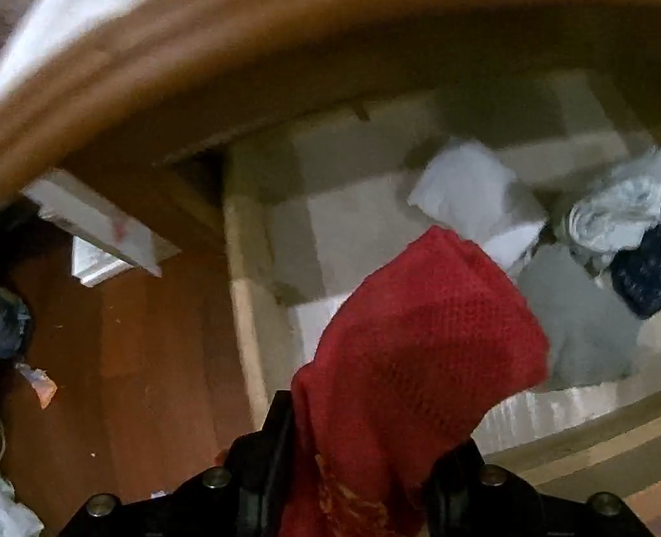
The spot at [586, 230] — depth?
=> 19.4 centimeters
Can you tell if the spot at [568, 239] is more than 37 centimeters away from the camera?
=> No
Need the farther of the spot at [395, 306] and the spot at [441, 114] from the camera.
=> The spot at [441, 114]
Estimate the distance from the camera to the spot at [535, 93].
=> 28.2 centimeters
